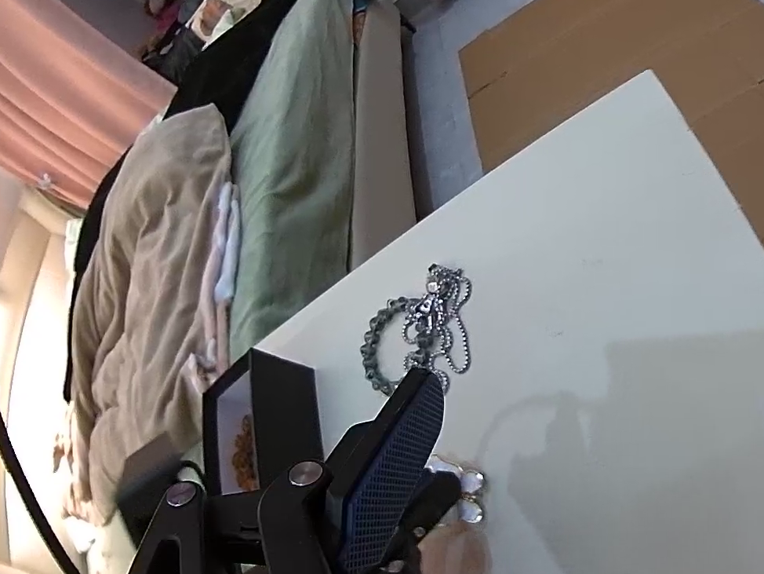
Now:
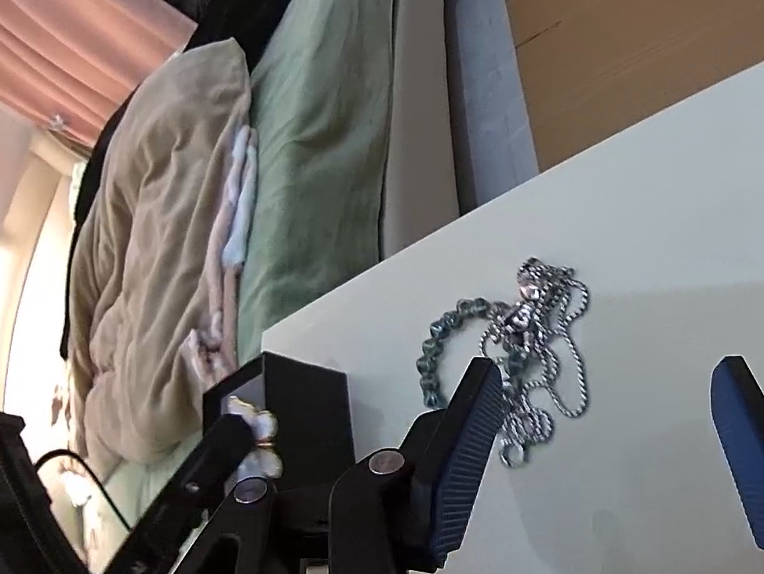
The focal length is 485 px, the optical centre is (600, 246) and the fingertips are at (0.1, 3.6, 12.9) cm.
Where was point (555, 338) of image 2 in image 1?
[450, 319]
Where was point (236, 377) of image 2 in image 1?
[227, 376]
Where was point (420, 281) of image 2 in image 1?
[364, 289]
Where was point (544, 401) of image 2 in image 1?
[443, 365]
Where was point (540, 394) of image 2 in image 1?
[440, 360]
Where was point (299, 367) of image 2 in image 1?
[278, 364]
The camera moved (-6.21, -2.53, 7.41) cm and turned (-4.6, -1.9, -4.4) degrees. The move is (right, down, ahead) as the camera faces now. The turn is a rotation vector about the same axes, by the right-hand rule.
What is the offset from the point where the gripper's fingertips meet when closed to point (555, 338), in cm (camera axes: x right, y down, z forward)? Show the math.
Same point in image 1: (450, 319)
Lens distortion: too large to triangulate
Estimated depth ~ 20.4 cm
Right of the camera = (x - centre x) * depth / focal length = (555 - 600) * 20.4 / 485 = -1.9 cm
Down from the camera = (y - centre y) * depth / focal length = (338 - 246) * 20.4 / 485 = 3.9 cm
From the fingertips = (right, down, depth) - fingertips = (-1.9, 3.9, 20.4) - (0.1, 3.6, 12.9) = (-2.0, 0.3, 7.5) cm
Would closing now pinch that exact spot? no
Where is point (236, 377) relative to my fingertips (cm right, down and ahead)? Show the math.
Same point in image 1: (227, 376)
Lens distortion: large, but it has little effect on this depth
Corrected for the turn = (227, 376) rotated by (4.6, 1.9, 4.4) degrees = (250, 305)
Shift in y = 305 - 377 = -72 px
Pixels from centre = 305 - 246 = 59 px
Depth = (focal length * move down - pixels from centre * move ahead) / shift = (485 * (-2.53) - 59 * 7.41) / (-72) = (-1227.05 - 437.19) / (-72) = -1664.24 / (-72) = 23.1 cm
Right of the camera ~ -22.8 cm
Down from the camera ~ 8.2 cm
From the fingertips = (right, down, depth) - fingertips = (-22.8, 8.2, 23.1) - (0.1, 3.6, 12.9) = (-22.9, 4.6, 10.2) cm
Would closing now pinch that exact spot? no
